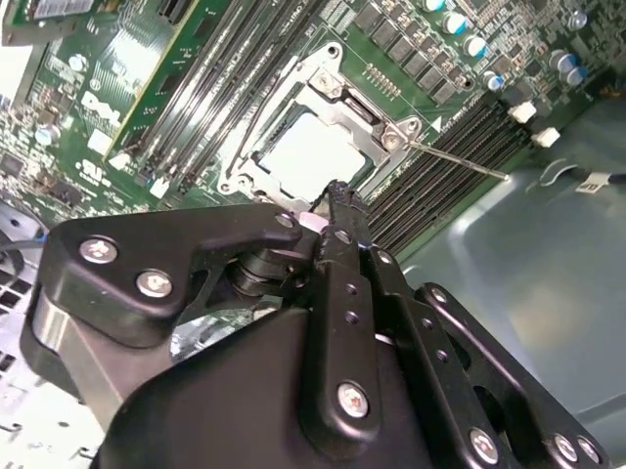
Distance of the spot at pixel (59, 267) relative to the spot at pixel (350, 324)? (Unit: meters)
0.054 meters
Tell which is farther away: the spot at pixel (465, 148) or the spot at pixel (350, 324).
the spot at pixel (465, 148)
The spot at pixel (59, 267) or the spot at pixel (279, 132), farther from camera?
the spot at pixel (279, 132)
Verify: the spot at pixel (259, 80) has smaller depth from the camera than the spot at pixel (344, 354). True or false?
false
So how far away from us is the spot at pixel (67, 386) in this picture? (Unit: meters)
0.076 meters
